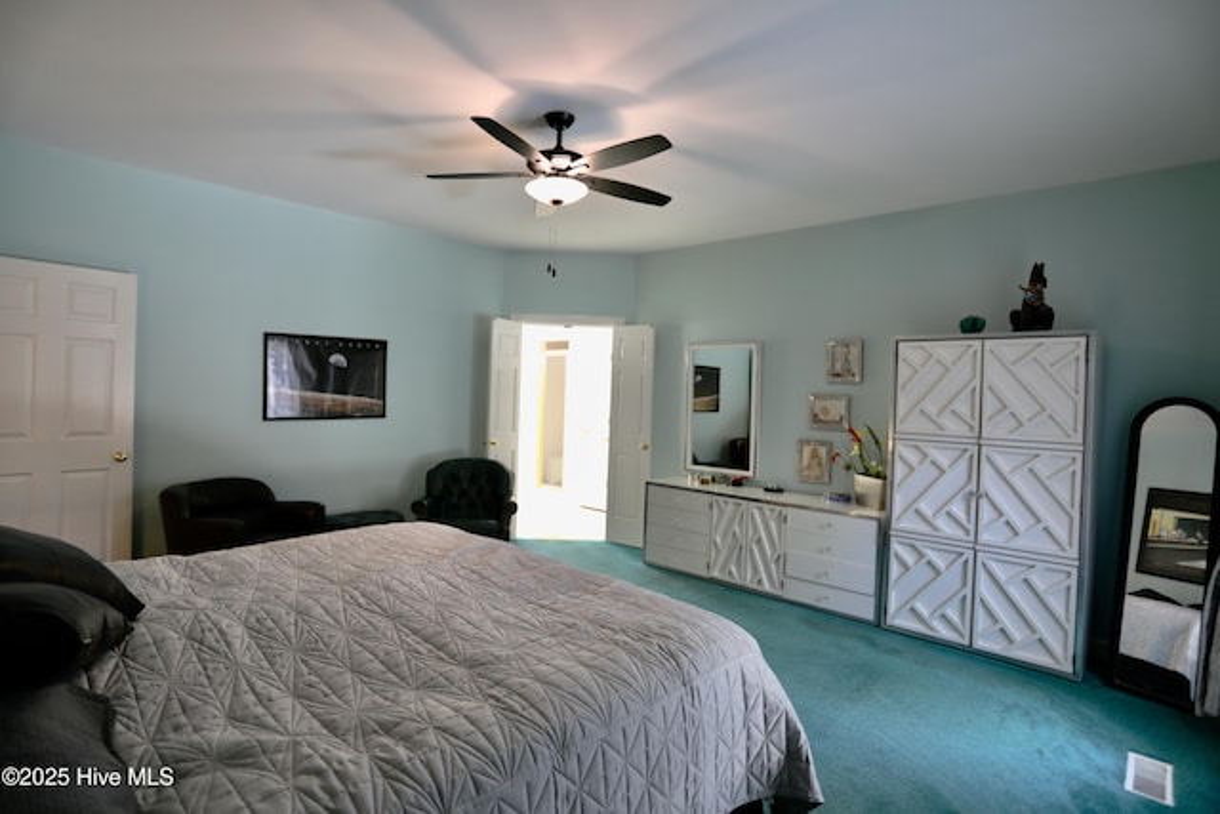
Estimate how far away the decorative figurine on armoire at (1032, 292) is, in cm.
347.3
